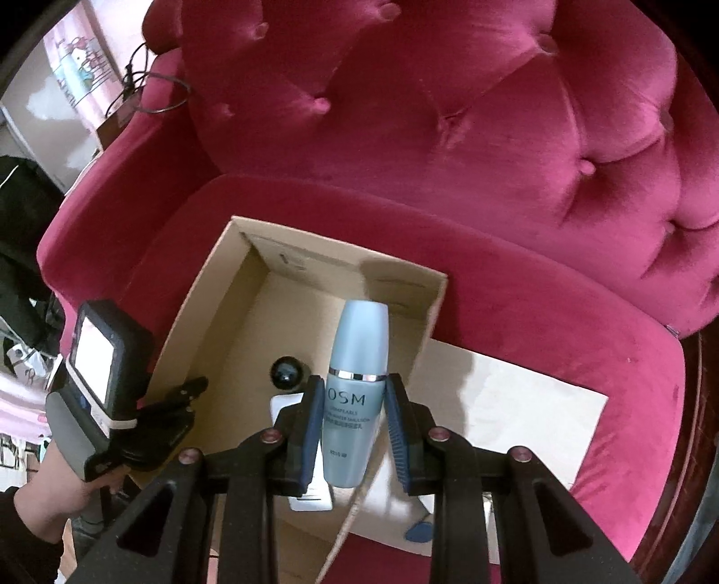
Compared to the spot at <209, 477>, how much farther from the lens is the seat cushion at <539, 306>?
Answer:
9.2 in
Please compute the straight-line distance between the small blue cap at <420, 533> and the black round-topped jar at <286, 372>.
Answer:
8.9 in
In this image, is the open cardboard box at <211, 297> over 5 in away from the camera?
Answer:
yes
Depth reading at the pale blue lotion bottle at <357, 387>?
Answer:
4.2 in
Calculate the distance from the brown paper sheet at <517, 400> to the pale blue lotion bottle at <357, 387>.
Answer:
9.4 in
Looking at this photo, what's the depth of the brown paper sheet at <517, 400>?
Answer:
9.9 in
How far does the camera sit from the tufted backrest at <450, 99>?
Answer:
8.6 in
